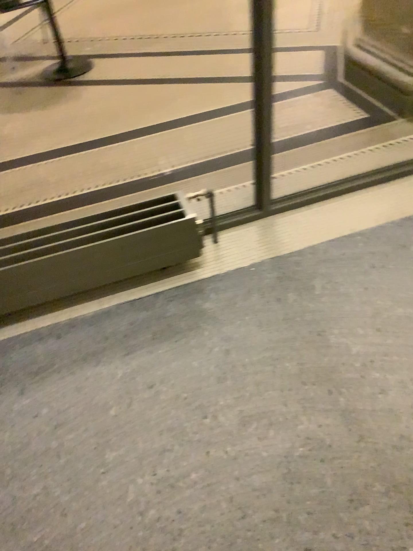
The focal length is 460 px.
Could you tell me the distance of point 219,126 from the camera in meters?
2.91

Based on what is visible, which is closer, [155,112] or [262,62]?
[262,62]

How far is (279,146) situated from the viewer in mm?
2623

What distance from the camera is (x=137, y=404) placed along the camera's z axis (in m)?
1.50

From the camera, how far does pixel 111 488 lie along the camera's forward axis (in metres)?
1.31

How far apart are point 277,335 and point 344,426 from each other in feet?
1.30

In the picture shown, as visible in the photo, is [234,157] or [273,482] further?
[234,157]

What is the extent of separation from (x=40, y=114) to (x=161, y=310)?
2.26 meters

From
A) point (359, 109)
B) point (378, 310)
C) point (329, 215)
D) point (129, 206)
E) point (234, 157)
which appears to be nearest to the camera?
point (378, 310)

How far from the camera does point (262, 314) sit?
68.5 inches

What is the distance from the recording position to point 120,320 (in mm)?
1784

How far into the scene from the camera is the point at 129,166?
2674 millimetres

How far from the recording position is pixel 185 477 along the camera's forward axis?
1.32 m

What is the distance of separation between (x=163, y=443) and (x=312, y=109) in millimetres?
2361

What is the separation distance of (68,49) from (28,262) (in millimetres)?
3534

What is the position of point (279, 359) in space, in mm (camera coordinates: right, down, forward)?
(258, 313, 1586)

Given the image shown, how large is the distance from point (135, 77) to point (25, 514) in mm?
3289

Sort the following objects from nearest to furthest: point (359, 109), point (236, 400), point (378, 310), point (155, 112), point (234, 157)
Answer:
1. point (236, 400)
2. point (378, 310)
3. point (234, 157)
4. point (359, 109)
5. point (155, 112)

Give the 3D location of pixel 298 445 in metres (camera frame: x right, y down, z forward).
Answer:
(0.28, 0.52, 1.35)

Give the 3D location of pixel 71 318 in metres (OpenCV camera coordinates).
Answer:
(-0.54, 0.19, 1.81)

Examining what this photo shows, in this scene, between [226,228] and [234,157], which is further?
[234,157]

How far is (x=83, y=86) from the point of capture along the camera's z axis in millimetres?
3686

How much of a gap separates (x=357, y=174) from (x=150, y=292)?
4.12 ft
